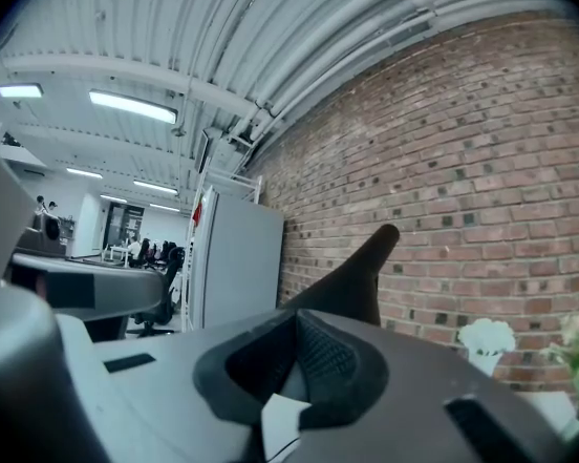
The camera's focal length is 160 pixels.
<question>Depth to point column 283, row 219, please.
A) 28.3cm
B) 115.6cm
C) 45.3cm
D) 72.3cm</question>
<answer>B</answer>
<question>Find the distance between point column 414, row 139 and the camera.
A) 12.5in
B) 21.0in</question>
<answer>B</answer>
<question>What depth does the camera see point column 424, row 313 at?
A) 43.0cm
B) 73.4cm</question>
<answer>A</answer>
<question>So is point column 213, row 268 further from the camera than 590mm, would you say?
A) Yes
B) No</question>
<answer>A</answer>
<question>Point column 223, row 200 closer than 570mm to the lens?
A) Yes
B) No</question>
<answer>B</answer>
